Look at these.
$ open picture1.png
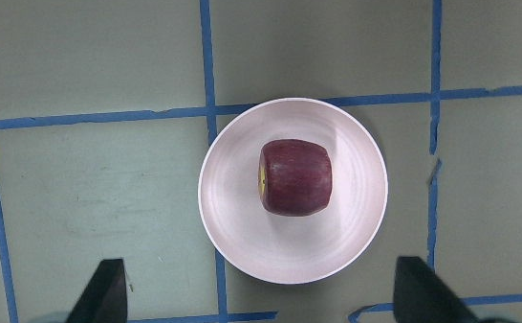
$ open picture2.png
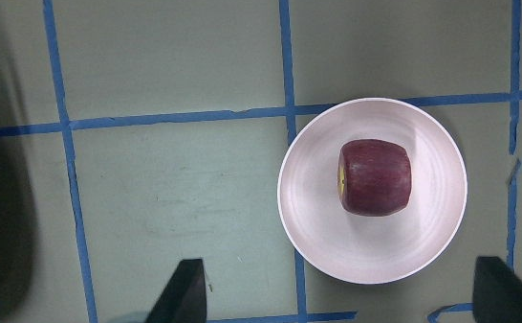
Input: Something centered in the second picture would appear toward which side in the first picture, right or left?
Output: left
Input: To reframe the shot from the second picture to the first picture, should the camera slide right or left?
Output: right
